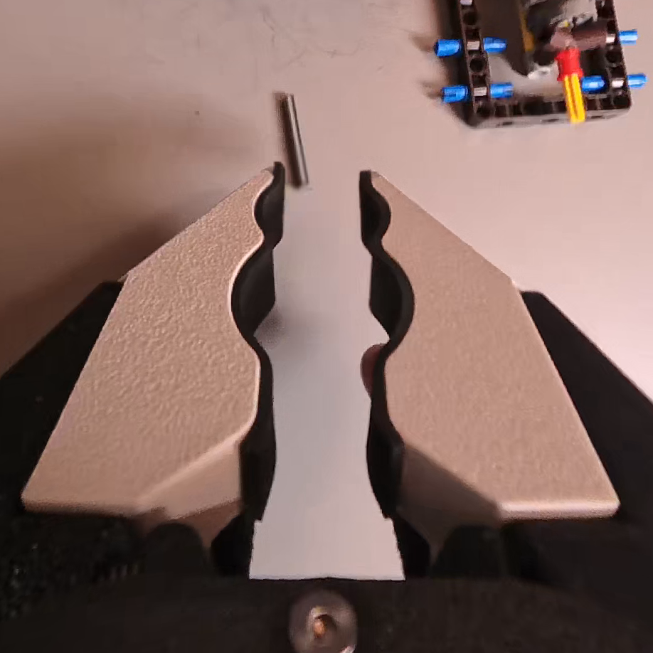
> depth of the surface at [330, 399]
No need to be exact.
7 in
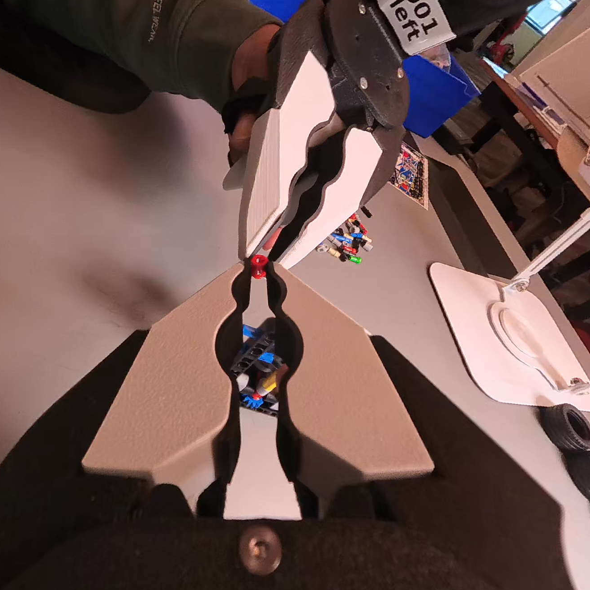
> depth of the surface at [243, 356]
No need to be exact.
7 in
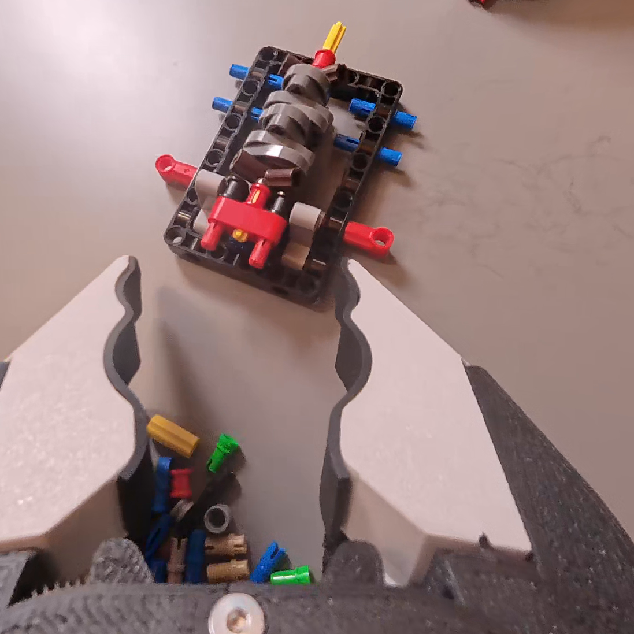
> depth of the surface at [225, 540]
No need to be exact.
5 in
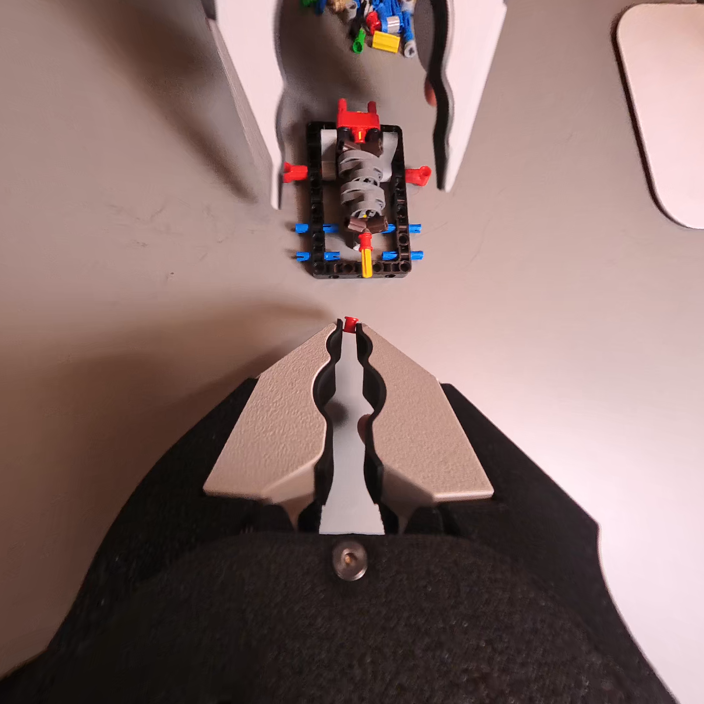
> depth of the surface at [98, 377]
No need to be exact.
6 in
